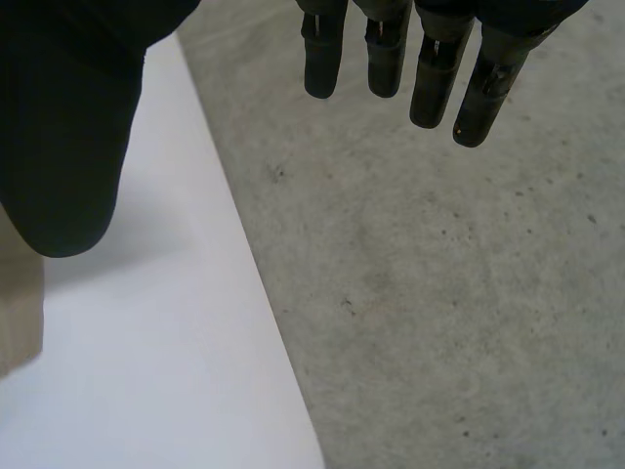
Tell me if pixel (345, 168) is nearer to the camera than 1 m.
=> yes
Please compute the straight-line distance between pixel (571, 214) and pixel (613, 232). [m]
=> 0.056
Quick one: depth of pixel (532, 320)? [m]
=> 0.513
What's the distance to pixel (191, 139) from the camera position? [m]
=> 0.474
